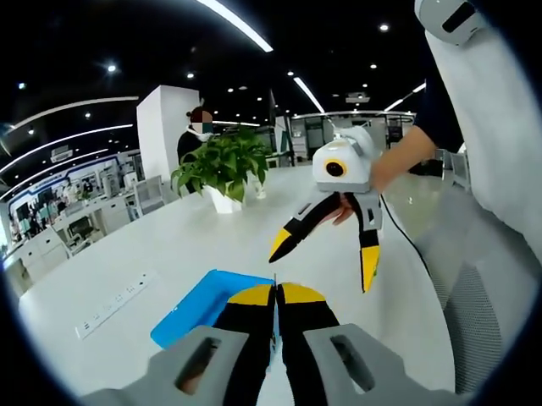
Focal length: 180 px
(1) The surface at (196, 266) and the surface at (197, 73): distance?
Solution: 3.7 metres.
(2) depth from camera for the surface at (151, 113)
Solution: 2.5 metres.
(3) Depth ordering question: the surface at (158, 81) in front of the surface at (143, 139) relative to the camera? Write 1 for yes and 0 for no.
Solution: 1
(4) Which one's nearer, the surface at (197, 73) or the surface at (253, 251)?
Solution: The surface at (253, 251).
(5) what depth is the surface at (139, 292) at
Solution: 0.3 metres.
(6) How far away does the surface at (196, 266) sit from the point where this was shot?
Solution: 0.4 metres.
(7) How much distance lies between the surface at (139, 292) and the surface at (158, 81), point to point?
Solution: 3.8 metres.
